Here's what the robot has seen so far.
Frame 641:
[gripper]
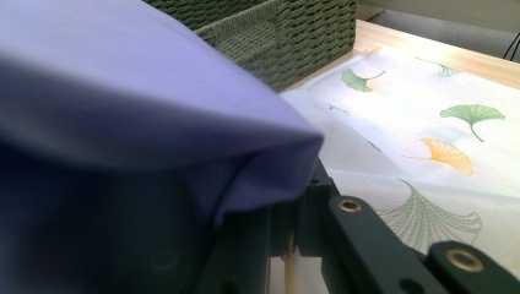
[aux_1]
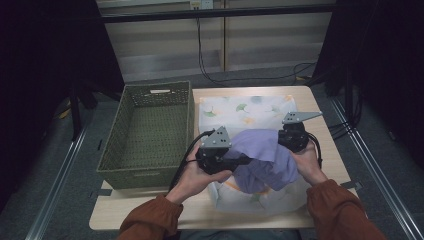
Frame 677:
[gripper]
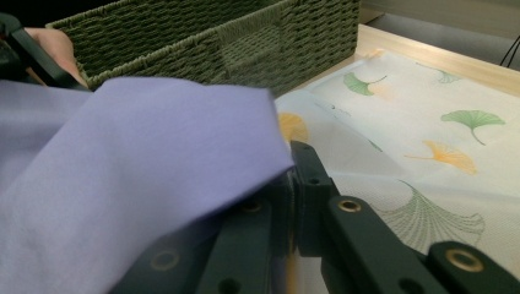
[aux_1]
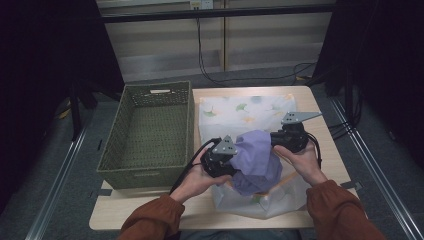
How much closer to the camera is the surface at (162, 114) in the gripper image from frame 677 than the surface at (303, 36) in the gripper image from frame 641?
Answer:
268 millimeters.
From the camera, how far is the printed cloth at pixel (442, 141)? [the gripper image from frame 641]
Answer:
~270 millimeters.
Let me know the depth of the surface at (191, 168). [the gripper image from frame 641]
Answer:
~69 millimeters.
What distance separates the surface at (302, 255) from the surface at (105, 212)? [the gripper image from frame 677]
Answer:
~58 millimeters.
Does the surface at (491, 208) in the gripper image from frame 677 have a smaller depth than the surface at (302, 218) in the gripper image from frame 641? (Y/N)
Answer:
N.
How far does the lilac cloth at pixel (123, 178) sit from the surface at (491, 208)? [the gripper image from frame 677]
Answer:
~270 millimeters.
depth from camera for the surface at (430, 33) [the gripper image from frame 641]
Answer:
~1249 millimeters.
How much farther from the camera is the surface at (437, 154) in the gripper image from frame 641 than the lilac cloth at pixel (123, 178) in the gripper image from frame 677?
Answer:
186 millimeters.
